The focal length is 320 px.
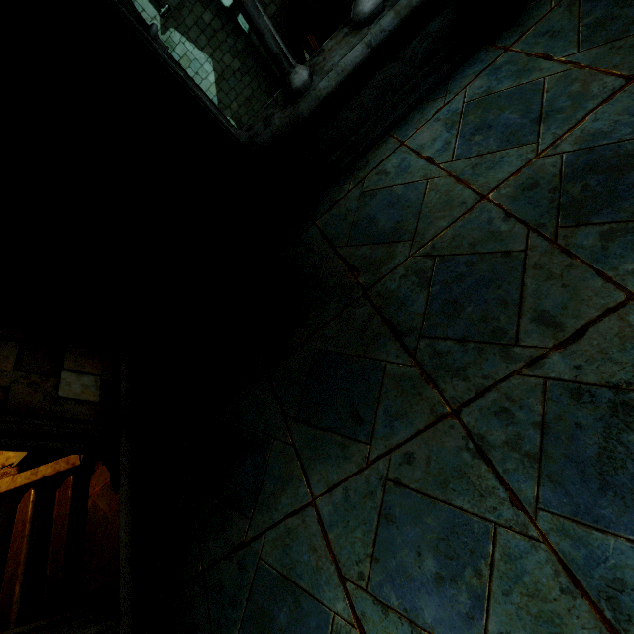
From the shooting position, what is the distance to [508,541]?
1.92 meters

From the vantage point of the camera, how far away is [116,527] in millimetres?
3238

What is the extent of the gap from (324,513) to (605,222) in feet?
10.0

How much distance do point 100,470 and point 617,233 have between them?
18.2 ft

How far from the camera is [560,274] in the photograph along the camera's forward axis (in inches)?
91.0

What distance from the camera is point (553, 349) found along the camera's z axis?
2.16 meters

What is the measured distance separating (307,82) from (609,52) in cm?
273

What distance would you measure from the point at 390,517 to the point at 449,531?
1.31 ft

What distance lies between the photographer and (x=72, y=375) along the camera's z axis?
158 inches

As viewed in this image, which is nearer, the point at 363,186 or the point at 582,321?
the point at 582,321

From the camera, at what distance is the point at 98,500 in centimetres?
361

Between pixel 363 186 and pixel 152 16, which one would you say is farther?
pixel 152 16

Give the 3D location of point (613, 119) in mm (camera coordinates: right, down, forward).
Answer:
(2365, -1576, 2527)

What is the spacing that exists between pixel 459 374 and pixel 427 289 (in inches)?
31.8

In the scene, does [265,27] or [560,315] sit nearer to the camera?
[560,315]

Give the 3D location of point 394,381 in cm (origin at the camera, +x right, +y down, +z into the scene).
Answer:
(66, 55, 267)

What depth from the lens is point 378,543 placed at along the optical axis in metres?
2.28

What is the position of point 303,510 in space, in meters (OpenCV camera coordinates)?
(-0.11, 1.63, 2.67)

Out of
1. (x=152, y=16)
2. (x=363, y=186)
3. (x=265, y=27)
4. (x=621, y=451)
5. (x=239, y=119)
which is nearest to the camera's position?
(x=621, y=451)

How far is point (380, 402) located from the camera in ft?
8.75

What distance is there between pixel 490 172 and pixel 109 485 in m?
5.18

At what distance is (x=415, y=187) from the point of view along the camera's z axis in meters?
3.36

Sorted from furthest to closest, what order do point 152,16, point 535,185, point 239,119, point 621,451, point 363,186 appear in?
point 239,119, point 152,16, point 363,186, point 535,185, point 621,451
